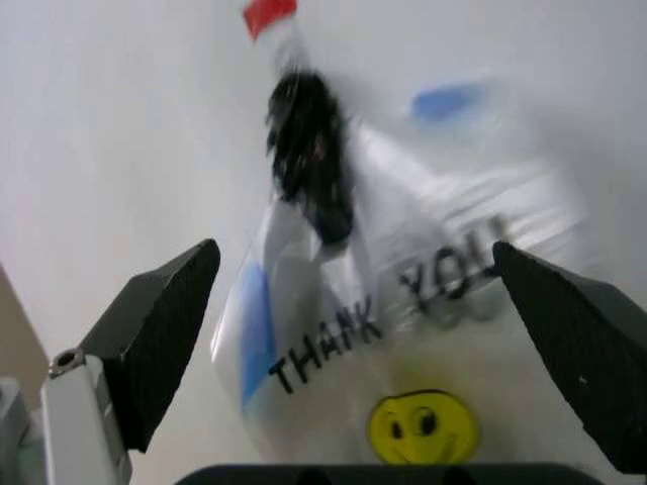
Estimate the distance from the camera to the spot at (299, 29).
1: 311 millimeters
2: 175 millimeters
1: 311 millimeters
Depth reading at the spot at (467, 357)?
1: 263 millimeters
2: 125 millimeters
1: 263 millimeters
The spot at (538, 370) is it farther from camera than the spot at (364, 27)?
1: No
2: Yes
1: No
What's the distance to the spot at (379, 250) from the camera position?
1: 169 millimeters
2: 486 millimeters
3: 825 millimeters
4: 287 millimeters
4: 287 millimeters
How long would a straight line from the spot at (360, 30) to the spot at (467, 357) be?
1: 227 millimeters
2: 127 millimeters
1: 227 millimeters
Give me the range from the camera to the spot at (634, 208).
1: 115 millimeters
2: 238 millimeters
3: 1008 millimeters
4: 489 millimeters
2: 238 millimeters
How far is the spot at (360, 30) from where the picture was taken?
1: 561 millimeters
2: 288 millimeters
2: 288 millimeters
